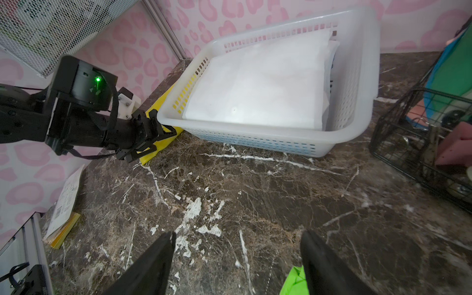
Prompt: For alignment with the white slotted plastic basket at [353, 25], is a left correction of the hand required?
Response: No.

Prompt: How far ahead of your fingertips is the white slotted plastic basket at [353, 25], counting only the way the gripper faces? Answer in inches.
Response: 11

